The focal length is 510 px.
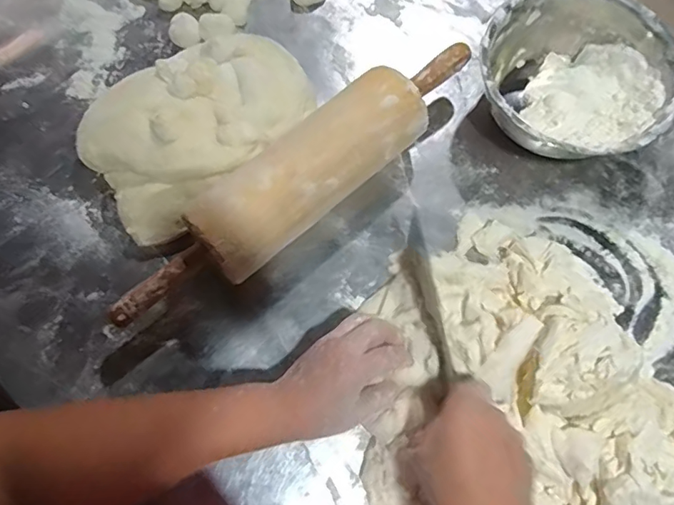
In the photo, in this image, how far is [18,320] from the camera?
43.6 centimetres

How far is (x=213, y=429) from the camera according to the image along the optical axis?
1.136 ft

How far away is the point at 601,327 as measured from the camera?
1.396 ft

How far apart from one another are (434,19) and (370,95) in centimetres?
19.8

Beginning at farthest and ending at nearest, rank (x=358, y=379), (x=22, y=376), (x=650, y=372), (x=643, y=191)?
(x=643, y=191), (x=650, y=372), (x=22, y=376), (x=358, y=379)

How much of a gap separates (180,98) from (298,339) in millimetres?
250

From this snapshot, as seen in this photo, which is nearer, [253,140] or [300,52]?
[253,140]

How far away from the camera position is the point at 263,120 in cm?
47.5

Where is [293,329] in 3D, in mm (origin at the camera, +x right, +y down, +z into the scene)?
(-41, 70, 473)

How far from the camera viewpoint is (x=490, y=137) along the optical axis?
0.55 metres

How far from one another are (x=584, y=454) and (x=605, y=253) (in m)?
0.21

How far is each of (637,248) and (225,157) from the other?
40.9 centimetres

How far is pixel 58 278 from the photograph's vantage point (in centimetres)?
45.4

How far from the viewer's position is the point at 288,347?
468mm

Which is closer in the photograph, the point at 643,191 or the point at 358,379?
the point at 358,379

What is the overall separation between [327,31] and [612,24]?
29.5cm

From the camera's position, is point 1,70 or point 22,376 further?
point 1,70

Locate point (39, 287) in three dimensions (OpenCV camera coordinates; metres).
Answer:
(-0.266, 0.030, 0.449)

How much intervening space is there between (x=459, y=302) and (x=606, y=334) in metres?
0.12

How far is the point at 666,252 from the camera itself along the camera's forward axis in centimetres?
51.1

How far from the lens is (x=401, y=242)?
19.83 inches

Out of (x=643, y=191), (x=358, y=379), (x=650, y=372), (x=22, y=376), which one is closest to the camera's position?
(x=358, y=379)

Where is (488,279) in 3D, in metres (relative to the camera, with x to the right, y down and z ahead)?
(0.135, 0.024, 0.467)
